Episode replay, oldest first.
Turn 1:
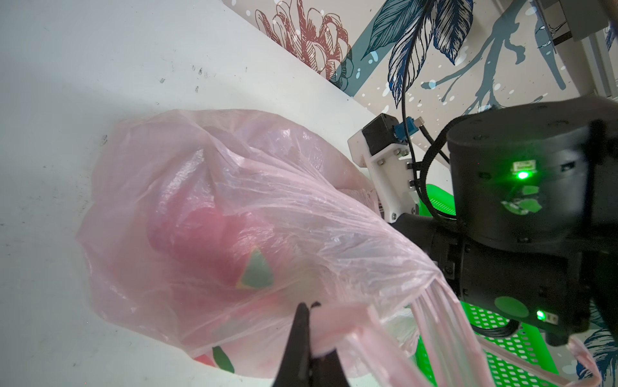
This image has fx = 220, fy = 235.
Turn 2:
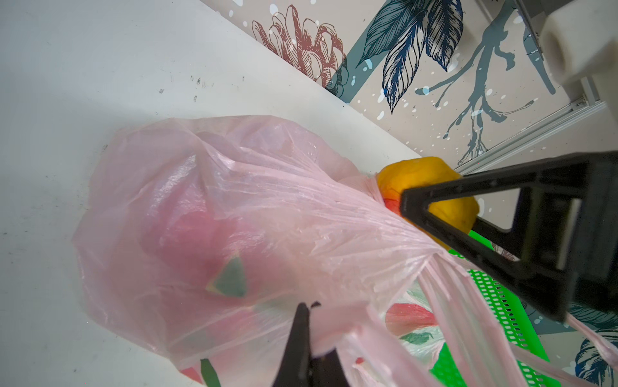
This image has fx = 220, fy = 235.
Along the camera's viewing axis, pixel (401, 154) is 68.5 centimeters out.
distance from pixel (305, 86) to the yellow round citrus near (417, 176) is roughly 44.5 centimeters
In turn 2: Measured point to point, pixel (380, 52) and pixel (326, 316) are 60.7 centimeters apart.
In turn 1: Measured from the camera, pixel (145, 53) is 28.0 centimeters away.
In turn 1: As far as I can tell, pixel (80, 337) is 14.9 centimeters from the camera.
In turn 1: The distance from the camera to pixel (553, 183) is 10.0 centimeters.
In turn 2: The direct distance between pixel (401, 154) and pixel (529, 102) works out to 39.6 centimeters.
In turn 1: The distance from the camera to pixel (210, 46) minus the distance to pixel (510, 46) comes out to -17.3 centimeters.
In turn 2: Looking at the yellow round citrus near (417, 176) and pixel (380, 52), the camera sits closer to the yellow round citrus near (417, 176).
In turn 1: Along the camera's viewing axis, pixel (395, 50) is 53.6 centimeters out.
